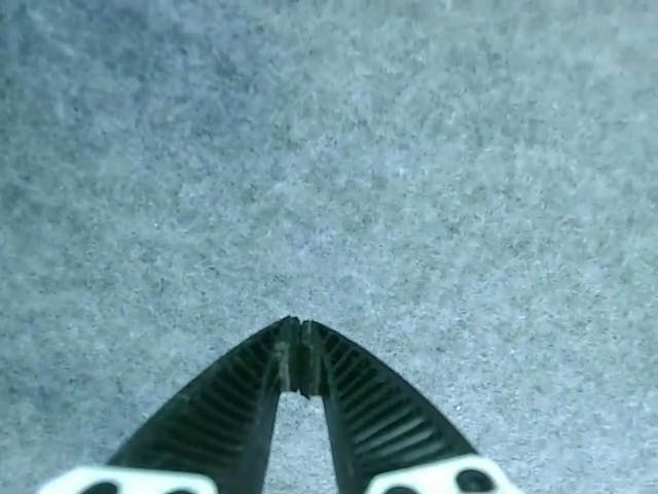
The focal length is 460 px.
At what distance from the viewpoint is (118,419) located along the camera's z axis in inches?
7.98

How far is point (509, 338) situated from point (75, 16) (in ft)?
0.684

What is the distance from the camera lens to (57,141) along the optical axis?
169mm

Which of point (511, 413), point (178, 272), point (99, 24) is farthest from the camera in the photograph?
point (511, 413)

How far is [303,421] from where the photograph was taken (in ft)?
0.691

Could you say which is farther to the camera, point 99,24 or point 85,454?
point 85,454

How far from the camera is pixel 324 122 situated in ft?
0.566

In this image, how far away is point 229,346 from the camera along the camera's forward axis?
7.74 inches

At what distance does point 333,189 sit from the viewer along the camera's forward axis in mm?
180

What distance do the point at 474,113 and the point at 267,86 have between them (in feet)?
0.254

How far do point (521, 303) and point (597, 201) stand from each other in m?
0.051

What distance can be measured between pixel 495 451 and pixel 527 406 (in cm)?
2.8

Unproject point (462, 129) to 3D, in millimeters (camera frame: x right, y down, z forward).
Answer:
(46, -45, 176)

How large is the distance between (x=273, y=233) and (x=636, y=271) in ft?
0.507

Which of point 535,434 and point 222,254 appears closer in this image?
point 222,254

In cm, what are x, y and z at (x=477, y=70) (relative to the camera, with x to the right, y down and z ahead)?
(5.0, -6.5, 17.1)

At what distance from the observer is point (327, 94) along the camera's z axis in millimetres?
170

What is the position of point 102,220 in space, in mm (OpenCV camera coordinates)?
(-91, -10, 178)

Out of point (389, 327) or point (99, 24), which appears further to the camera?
point (389, 327)

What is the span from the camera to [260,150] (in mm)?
174

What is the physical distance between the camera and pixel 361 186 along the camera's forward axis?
0.180m

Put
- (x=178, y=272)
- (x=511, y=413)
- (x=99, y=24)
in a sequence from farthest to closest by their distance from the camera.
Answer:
(x=511, y=413) → (x=178, y=272) → (x=99, y=24)

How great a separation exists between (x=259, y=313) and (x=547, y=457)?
156 mm
